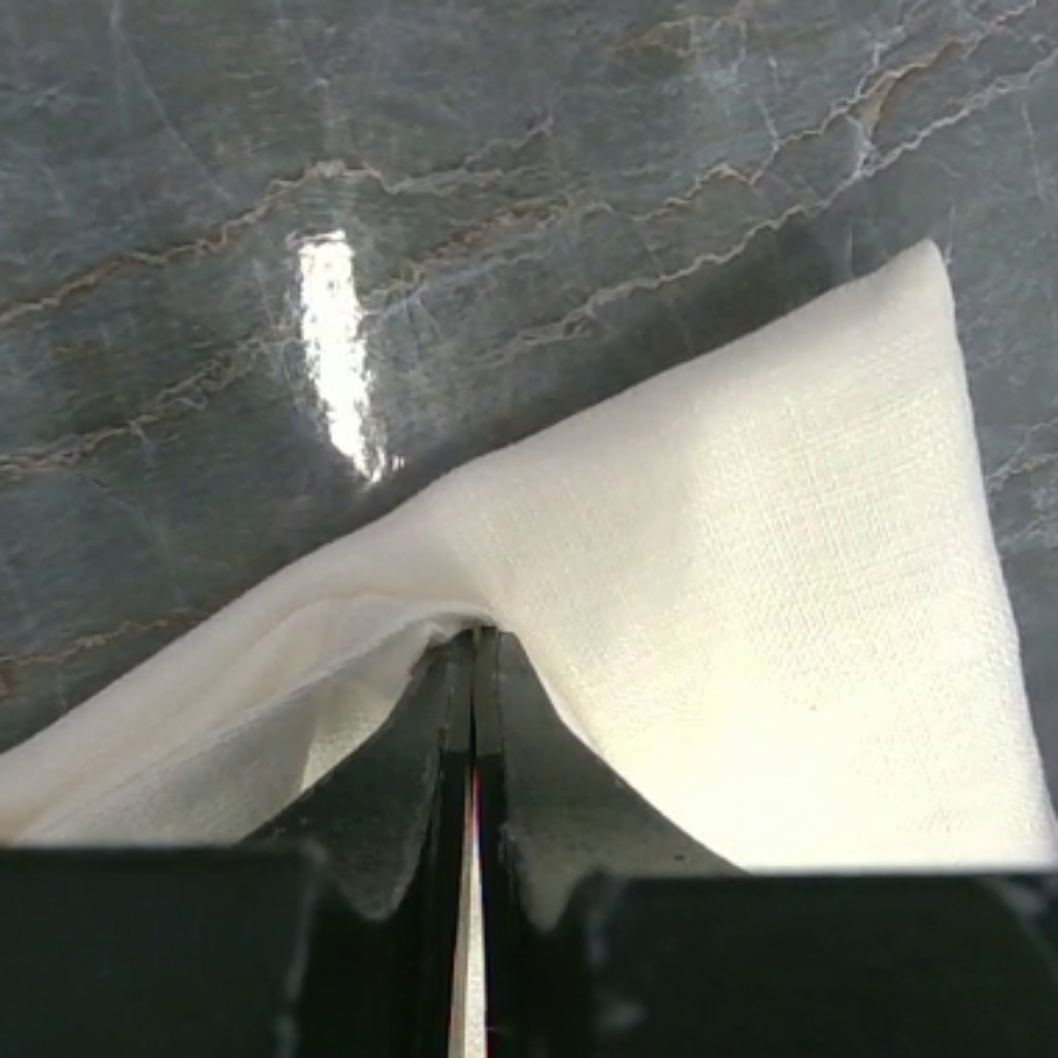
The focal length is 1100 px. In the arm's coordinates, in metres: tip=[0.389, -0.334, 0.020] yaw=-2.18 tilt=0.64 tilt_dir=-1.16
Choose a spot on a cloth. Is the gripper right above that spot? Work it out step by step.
Cloth: at (739, 561)
Spot straight below the gripper: (454, 637)
Gap right in the image ~ 0.043 m
Gap up in the image ~ 0.009 m
Image right, in the arm's axes = (cos(yaw), sin(yaw)) = (cos(-2.18), sin(-2.18)) = (-0.572, -0.820)
Image up, in the arm's axes = (-sin(yaw), cos(yaw)) = (0.820, -0.572)
Move = gap right * image right + gap up * image up = 0.043 * (-0.572, -0.820) + 0.009 * (0.820, -0.572) = (-0.017, -0.040) m
Target = tip + move = (0.389, -0.334) + (-0.017, -0.040) = (0.372, -0.374) m
Distance to move = sqrt((-0.017)**2 + (-0.040)**2) = 0.043 m
Lined up (within 0.02 m)? 0.043 >= 0.02, so no
